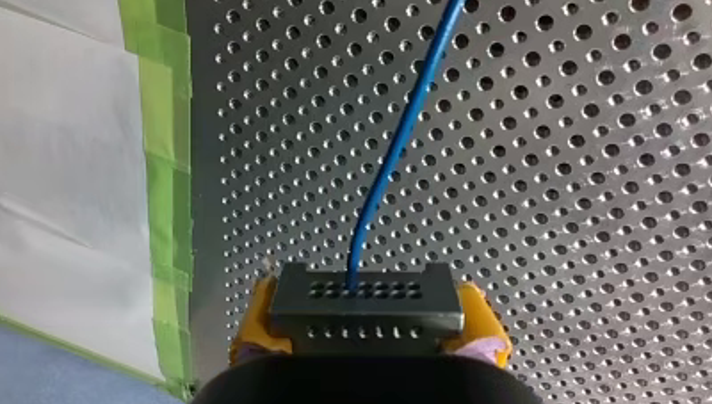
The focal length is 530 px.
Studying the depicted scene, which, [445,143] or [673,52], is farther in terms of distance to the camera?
[445,143]

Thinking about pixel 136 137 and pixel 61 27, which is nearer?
pixel 61 27

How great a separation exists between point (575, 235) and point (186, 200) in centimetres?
30.5

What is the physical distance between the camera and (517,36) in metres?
0.30

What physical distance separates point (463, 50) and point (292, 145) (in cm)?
13.9

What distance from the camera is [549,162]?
0.33 m

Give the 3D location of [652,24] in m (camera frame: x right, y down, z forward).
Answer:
(0.149, -0.089, 0.272)

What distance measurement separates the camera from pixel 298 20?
32.9 cm

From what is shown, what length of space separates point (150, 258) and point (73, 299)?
6.57 inches

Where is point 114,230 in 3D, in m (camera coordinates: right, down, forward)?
(-0.229, 0.027, 0.512)

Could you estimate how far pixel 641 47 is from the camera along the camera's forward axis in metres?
0.28

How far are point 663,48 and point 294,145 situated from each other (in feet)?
0.75

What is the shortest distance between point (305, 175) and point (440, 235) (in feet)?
0.36

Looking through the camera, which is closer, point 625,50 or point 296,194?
point 625,50

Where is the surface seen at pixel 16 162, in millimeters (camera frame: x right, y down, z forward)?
(-319, -37, 510)

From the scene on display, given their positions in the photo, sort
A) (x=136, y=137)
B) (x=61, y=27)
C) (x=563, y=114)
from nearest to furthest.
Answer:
(x=563, y=114), (x=61, y=27), (x=136, y=137)

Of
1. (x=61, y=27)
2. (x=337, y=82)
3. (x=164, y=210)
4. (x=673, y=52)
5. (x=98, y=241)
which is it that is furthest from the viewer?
(x=98, y=241)

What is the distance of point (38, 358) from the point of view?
0.72 metres

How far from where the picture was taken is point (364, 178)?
1.249 feet

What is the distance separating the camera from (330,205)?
407mm

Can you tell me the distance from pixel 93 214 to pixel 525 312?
0.40m

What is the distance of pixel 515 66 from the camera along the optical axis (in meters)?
0.30

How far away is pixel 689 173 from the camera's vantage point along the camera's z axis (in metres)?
0.31
